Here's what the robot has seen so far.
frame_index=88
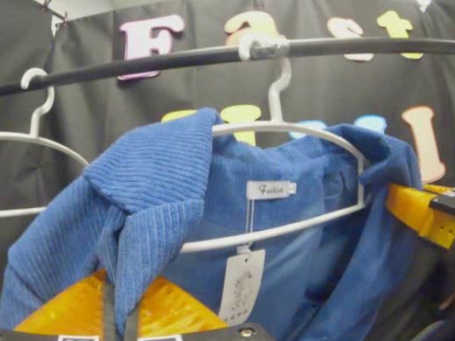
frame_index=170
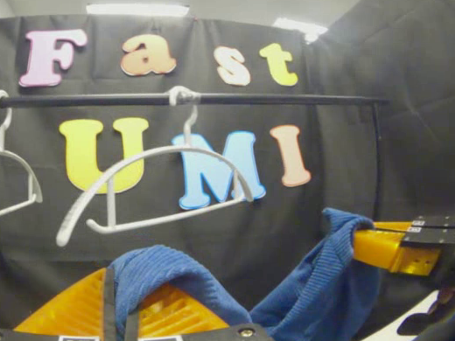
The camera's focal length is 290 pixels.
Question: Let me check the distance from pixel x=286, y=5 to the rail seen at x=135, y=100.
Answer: 296.0 centimeters.

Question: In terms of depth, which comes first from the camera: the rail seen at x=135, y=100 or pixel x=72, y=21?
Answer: The rail seen at x=135, y=100.

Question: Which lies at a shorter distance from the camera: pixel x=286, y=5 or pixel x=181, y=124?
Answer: Pixel x=181, y=124.

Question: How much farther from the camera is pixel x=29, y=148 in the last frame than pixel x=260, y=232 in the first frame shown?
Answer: 54.5 centimeters.

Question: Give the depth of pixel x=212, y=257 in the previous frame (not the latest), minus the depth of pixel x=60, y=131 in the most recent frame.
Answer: -62.2 centimeters.

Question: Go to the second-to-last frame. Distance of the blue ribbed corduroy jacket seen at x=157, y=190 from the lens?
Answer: 12.9 centimeters.

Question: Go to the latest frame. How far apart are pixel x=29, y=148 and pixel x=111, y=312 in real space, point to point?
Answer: 93.9 centimeters.

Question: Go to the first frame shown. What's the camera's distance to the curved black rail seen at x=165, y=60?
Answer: 24.3 centimeters.

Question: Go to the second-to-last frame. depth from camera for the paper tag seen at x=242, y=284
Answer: 21.9 centimeters.

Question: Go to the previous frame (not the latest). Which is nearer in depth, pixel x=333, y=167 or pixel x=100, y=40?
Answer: Pixel x=333, y=167.

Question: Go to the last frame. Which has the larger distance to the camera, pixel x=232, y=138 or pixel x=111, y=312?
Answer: Pixel x=232, y=138.

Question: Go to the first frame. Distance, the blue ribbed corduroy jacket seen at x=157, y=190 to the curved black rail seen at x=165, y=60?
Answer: 17.4 centimeters.

